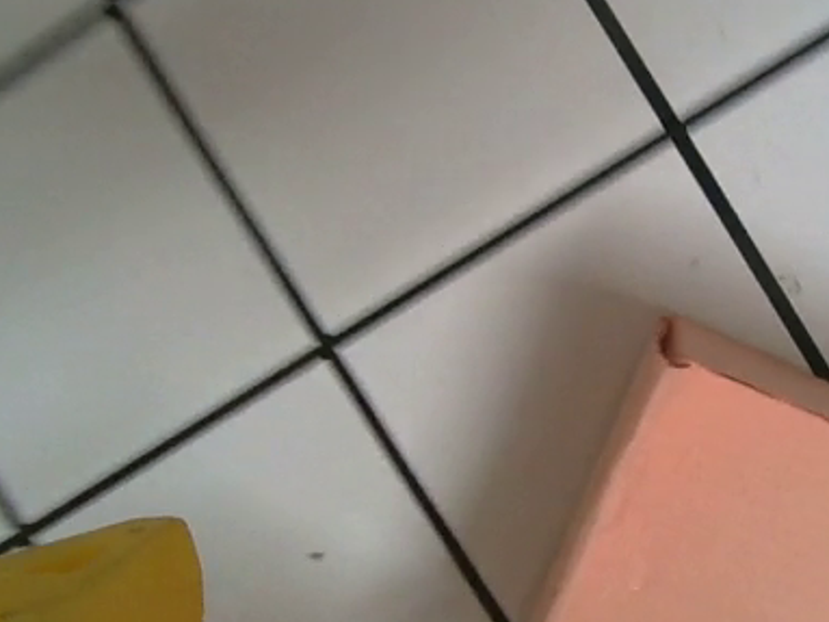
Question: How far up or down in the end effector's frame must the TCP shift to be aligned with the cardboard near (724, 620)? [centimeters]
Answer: Go 10.2 cm down.

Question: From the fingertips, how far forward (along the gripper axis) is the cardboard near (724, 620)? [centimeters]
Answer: Roughly 7.9 cm ahead of the tips.

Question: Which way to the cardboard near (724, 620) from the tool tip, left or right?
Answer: My answer: right.

